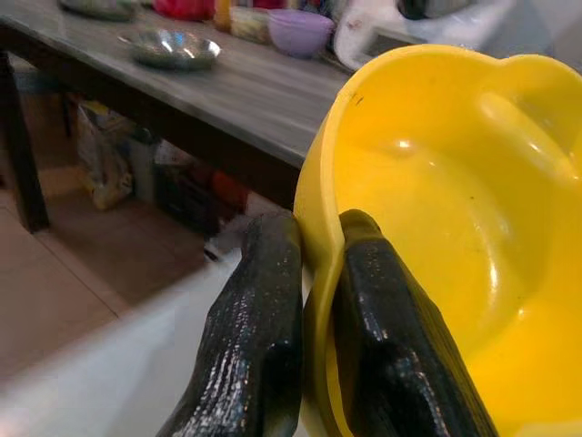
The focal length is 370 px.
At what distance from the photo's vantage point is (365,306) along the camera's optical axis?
6.0 cm

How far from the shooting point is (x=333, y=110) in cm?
8.7

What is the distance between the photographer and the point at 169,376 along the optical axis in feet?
0.517

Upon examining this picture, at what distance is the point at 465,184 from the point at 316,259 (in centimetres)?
11.3

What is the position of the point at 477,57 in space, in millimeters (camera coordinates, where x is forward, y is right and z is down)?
(126, 65, -53)

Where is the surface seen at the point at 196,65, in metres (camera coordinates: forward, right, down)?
(0.573, -0.140, -0.228)

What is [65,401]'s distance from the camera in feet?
0.465

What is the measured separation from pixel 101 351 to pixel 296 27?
777 millimetres

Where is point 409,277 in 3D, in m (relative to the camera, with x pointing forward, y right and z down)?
(0.066, 0.022, 0.011)

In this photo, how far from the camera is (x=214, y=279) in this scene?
0.687ft

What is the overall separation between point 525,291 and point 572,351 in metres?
0.026

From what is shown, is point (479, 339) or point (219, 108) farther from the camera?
point (219, 108)

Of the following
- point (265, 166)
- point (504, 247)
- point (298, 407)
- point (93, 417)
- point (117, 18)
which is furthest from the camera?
point (117, 18)

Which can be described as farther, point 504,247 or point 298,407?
point 504,247

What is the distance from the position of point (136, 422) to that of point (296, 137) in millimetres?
334

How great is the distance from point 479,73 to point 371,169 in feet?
0.168

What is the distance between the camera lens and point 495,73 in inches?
5.25

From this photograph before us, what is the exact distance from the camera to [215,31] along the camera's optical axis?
3.000 feet

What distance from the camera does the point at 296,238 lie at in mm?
75

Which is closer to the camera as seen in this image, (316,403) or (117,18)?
(316,403)

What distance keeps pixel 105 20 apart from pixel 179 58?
399 millimetres

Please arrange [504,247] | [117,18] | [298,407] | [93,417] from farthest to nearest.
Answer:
[117,18]
[504,247]
[93,417]
[298,407]

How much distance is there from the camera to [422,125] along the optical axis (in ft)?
0.483
